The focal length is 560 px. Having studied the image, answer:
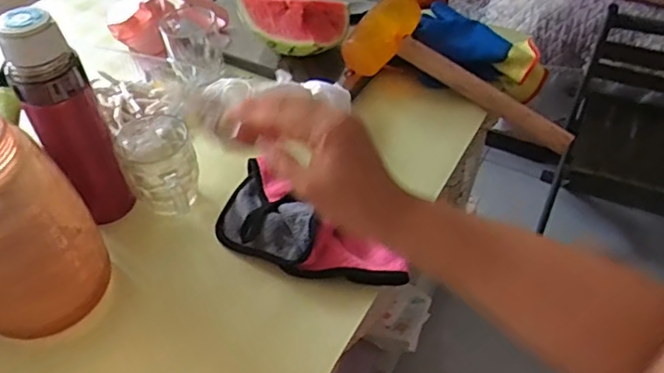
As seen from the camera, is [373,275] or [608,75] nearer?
[373,275]

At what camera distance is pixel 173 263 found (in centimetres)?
58.7

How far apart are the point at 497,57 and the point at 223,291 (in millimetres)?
464

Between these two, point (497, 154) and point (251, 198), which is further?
point (497, 154)

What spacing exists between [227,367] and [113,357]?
10.7 centimetres

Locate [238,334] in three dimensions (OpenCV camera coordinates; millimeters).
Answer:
(-89, 140, 530)

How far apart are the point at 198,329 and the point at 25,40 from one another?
0.973 feet

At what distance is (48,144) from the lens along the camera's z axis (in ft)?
1.813

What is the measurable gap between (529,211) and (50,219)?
1299 millimetres

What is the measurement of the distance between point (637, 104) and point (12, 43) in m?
1.226

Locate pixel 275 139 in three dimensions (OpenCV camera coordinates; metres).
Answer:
(-0.041, -0.034, 0.408)

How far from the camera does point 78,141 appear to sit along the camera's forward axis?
562mm

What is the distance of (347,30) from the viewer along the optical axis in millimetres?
796

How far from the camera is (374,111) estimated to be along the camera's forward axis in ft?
2.529

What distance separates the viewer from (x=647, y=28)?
1.051m

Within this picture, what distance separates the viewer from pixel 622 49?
1.098m

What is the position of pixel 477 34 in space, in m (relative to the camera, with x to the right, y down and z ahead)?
(0.205, -0.215, 0.802)

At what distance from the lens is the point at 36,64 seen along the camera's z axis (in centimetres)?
48.7

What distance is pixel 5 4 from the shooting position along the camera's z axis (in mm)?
1334

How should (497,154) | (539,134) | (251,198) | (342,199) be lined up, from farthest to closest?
1. (497,154)
2. (539,134)
3. (251,198)
4. (342,199)

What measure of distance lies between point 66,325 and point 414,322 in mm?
532

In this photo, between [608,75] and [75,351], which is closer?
[75,351]

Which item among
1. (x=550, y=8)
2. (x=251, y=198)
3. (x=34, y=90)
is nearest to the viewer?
(x=34, y=90)
